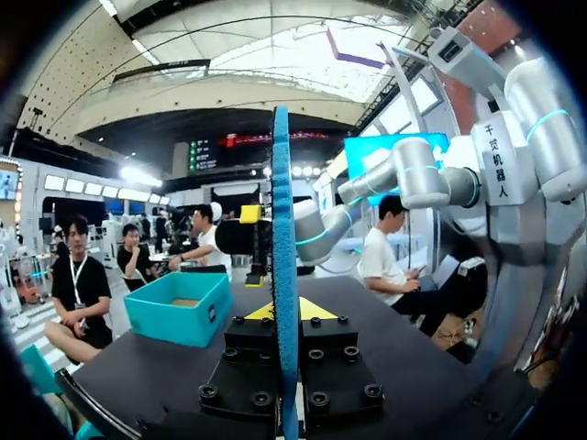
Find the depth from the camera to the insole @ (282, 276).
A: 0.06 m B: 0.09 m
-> A
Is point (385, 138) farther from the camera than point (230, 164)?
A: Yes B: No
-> B
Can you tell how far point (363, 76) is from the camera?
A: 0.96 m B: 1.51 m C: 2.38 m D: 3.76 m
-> D
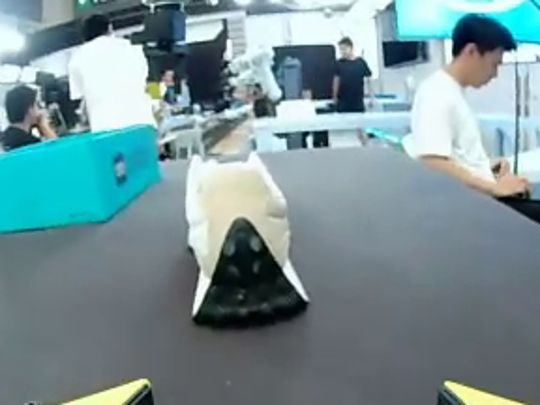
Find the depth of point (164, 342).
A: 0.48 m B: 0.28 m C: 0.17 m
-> B
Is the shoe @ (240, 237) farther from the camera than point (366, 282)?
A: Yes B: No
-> B
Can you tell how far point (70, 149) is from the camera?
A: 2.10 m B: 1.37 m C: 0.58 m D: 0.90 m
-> C
